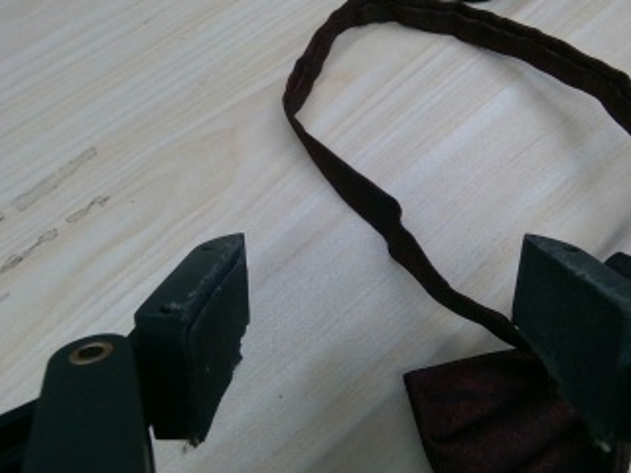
Estimate how far the spot at (x=200, y=397) lies from the spot at (x=588, y=310) in the physical scene. Give it in meters.

0.068 m

In this picture, how far from the camera is the spot at (x=588, y=310)? Give it in meters.

0.070 m

Where along the depth axis is the spot at (x=243, y=422), counting from the camera? Give it in meters.

0.130 m

Where along the depth axis is the spot at (x=237, y=391), counting from the camera? Give it in meters.

0.135 m

